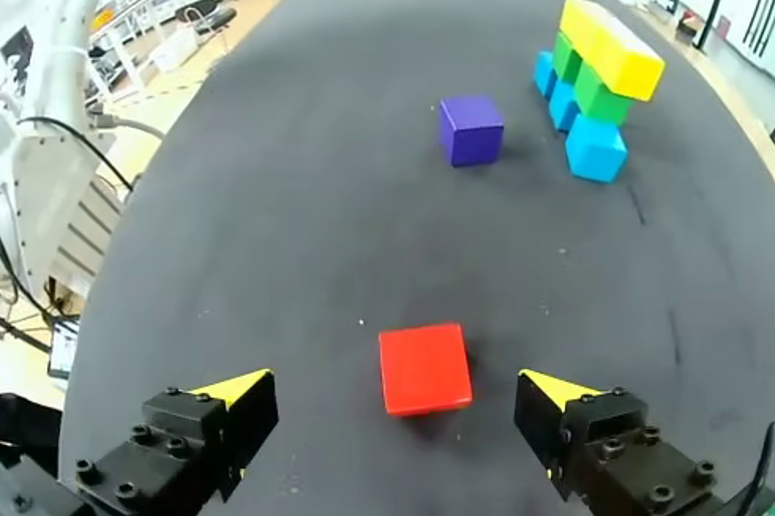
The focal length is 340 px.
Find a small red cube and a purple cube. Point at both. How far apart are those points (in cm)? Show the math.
Small red cube: at (423, 360), depth ≈ 11.3 cm
Purple cube: at (469, 119), depth ≈ 17.4 cm
Offset across the image ≈ 11.8 cm
Depth offset = 17.4 − 11.3 = 6.1 cm
Distance = √(offset across the image² + depth offset²) = √(11.8² + 6.1²) = 13.3 cm
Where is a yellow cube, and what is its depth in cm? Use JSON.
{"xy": [627, 65], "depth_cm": 12.8}
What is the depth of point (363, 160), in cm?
20.2
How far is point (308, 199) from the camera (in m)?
0.189
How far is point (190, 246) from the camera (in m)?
0.177
